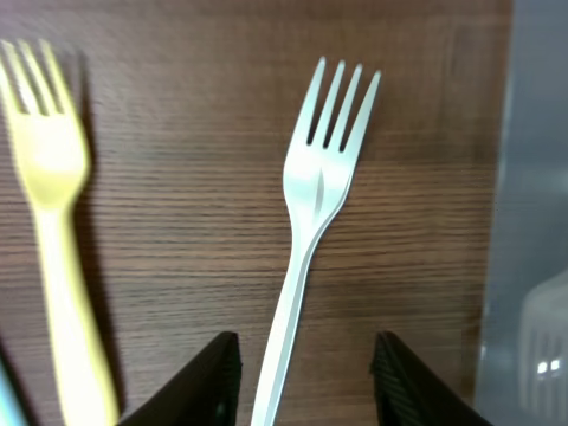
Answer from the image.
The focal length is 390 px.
To make the white fork at pixel [316, 225] bump the yellow fork at pixel [50, 237] by a sideways shove, should the shove go leftward or rightward, as the camera sees it?
Leftward.

Which way would a fan aimed from the yellow fork at pixel [50, 237] at the white fork at pixel [316, 225] push the air, right or left as seen by the camera?
Right.

